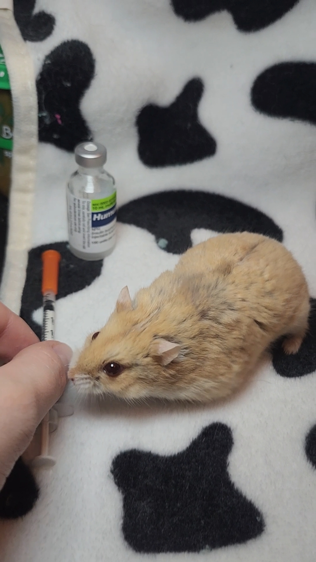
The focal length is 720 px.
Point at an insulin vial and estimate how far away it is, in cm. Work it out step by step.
Pixel: (91, 204)
Edges: (90, 141), (91, 259)
Span in pixels = √((91 − 90)² + (259 − 141)²) = 118 px
Actual span ≈ 6.4 cm
Distance from the camera = focal length × actual span / span in pixels = 720 × 6.4 / 118 = 39.1 cm
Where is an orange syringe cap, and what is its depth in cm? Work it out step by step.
Pixel: (50, 271)
Edges: (49, 290), (52, 249)
Span in pixels = √((52 − 49)² + (290 − 249)²) = 41 px
Actual span ≈ 2.2 cm
Distance from the camera = focal length × actual span / span in pixels = 720 × 2.2 / 41 = 38.6 cm
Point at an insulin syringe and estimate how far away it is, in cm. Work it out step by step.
Pixel: (47, 335)
Edges: (44, 467), (51, 249)
Span in pixels = √((51 − 44)² + (467 − 249)²) = 218 px
Actual span ≈ 11.3 cm
Distance from the camera = focal length × actual span / span in pixels = 720 × 11.3 / 218 = 37.3 cm
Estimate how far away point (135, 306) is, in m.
0.333
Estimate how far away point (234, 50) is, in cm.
40.3
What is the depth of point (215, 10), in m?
0.392
